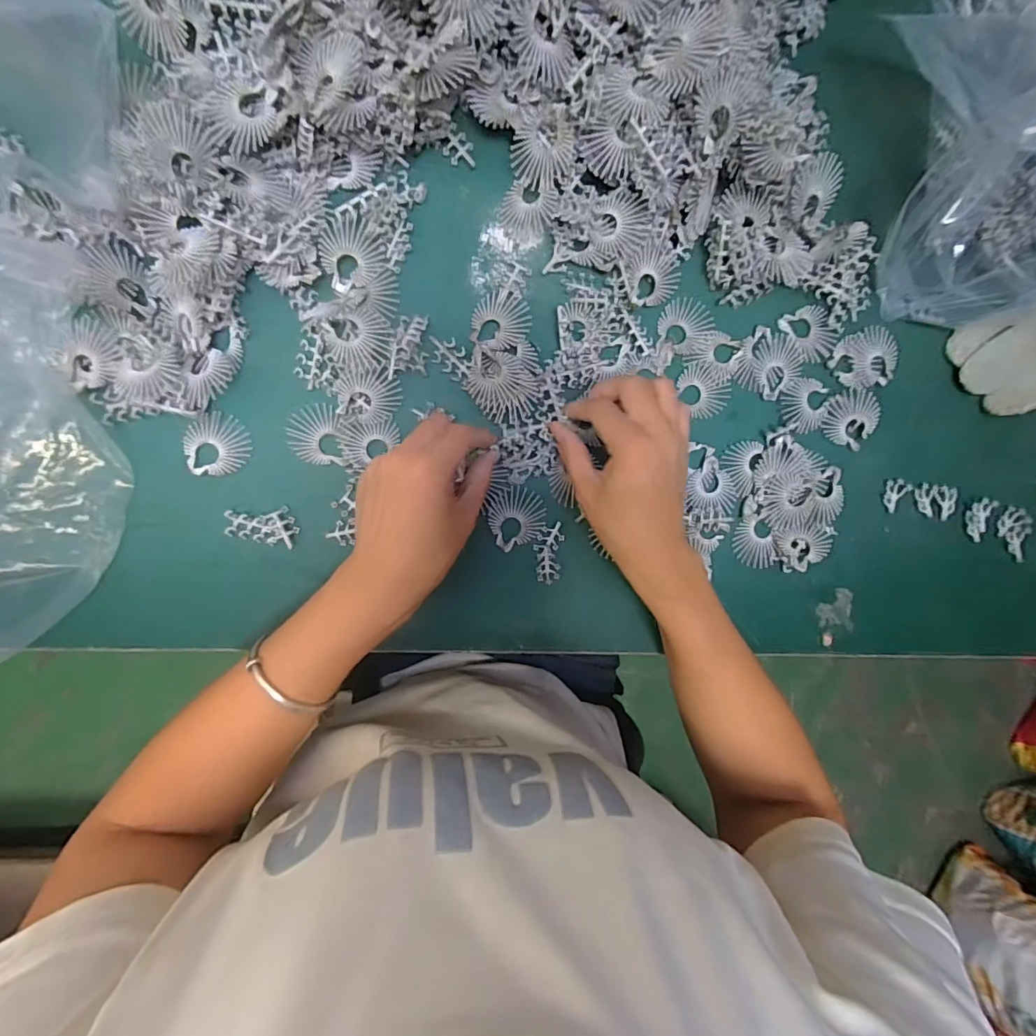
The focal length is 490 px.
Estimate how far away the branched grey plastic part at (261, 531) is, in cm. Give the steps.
Endpoints: (223, 515), (299, 530)
Real size ≈ 5.2 cm
Size in the image = √((299 - 223)² + (530 - 515)²) = 77 px
Depth = focal length · real size / size in the image = 490 · 5.2 / 77 = 33.1 cm
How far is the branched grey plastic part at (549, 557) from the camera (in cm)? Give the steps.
Endpoints: (556, 521), (548, 585)
Real size ≈ 4.6 cm
Size in the image = √((556 - 548)² + (585 - 521)²) = 64 px
Depth = focal length · real size / size in the image = 490 · 4.6 / 64 = 35.2 cm
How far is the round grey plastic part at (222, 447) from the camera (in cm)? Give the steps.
Endpoints: (182, 445), (252, 445)
Real size ≈ 4.6 cm
Size in the image = 252 - 182 = 70 px
Depth = focal length · real size / size in the image = 490 · 4.6 / 70 = 32.2 cm
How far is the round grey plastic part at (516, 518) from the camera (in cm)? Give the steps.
Endpoints: (509, 486), (509, 552)
Real size ≈ 4.7 cm
Size in the image = 552 - 486 = 66 px
Depth = focal length · real size / size in the image = 490 · 4.7 / 66 = 34.9 cm
